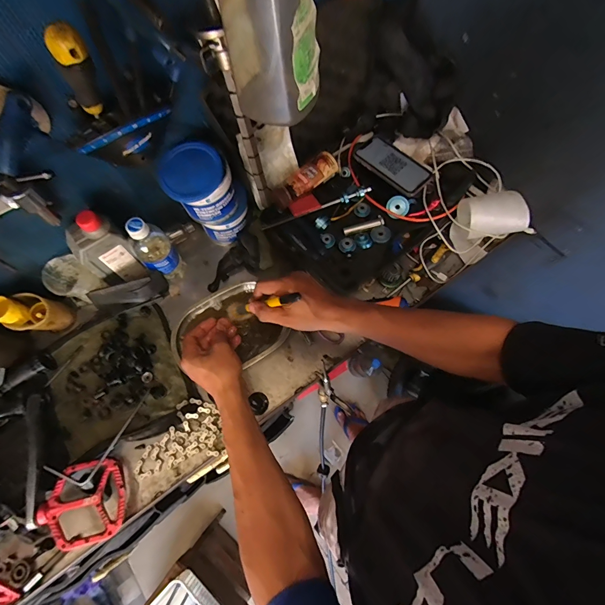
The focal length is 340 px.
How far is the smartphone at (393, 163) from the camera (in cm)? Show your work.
Edges: (363, 147), (423, 186)
True size across the view ≈ 14.0 cm
Apparent size = √((423 - 363)² + (186 - 147)²) = 72 px
Distance = focal length × true size / apparent size = 340 × 14.0 / 72 = 66.1 cm
